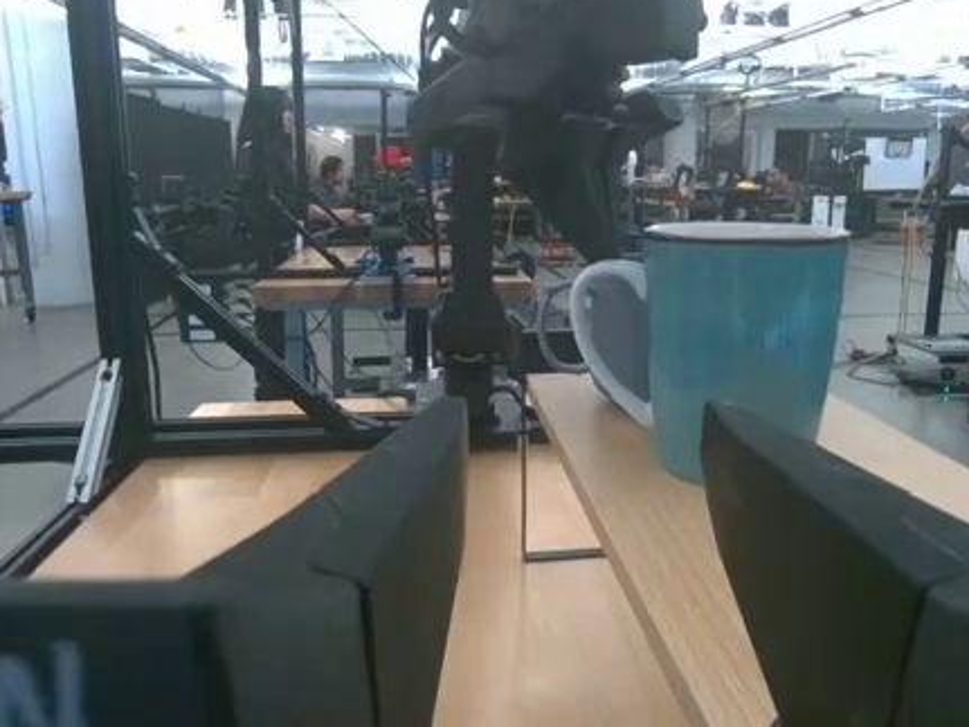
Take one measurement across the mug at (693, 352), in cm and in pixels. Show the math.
Actual size ≈ 12.2 cm
Edges: (581, 352), (832, 352)
Size in pixels = 832 − 581 = 251 px
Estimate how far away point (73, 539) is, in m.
0.609
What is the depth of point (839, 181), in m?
5.505
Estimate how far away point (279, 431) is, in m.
0.811
